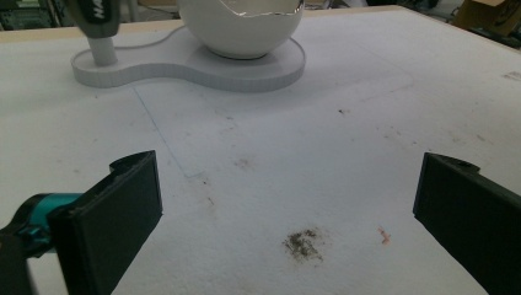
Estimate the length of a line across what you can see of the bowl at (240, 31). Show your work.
Physical size: about 10.8 cm
Edges: (189, 29), (294, 29)
Size in the image = 294 - 189 = 105 px
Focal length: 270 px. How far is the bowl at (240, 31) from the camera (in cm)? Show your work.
Distance from the camera = focal length * physical size / size in the image = 270 * 10.8 / 105 = 27.8 cm
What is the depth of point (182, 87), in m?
0.271
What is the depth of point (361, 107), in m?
0.291
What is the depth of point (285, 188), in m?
0.191
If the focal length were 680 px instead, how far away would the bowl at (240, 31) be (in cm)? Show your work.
Distance from the camera = focal length * physical size / size in the image = 680 * 10.8 / 105 = 69.9 cm
